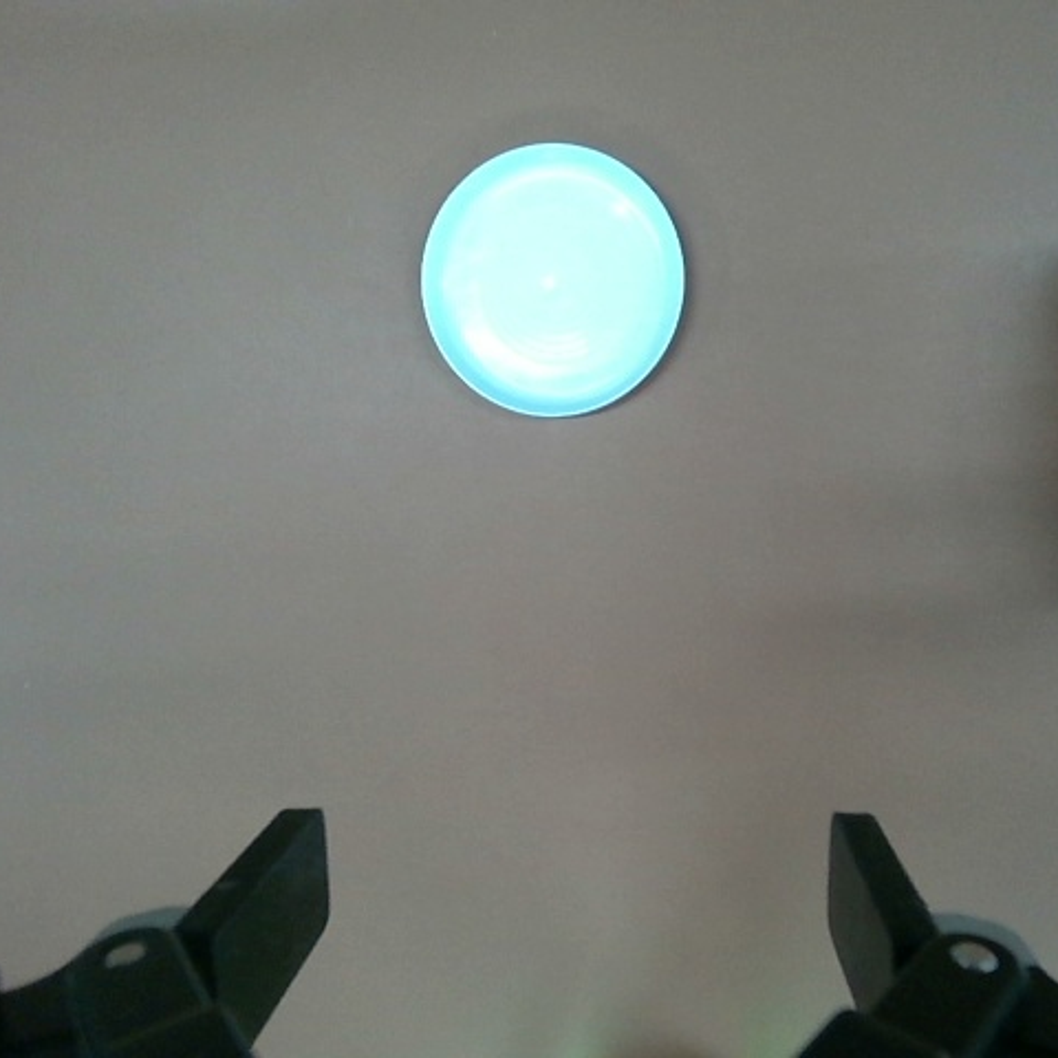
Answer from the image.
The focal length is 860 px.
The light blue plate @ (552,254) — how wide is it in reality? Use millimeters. roughly 183 millimeters
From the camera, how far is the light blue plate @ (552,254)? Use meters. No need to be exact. Approximately 0.60 meters.
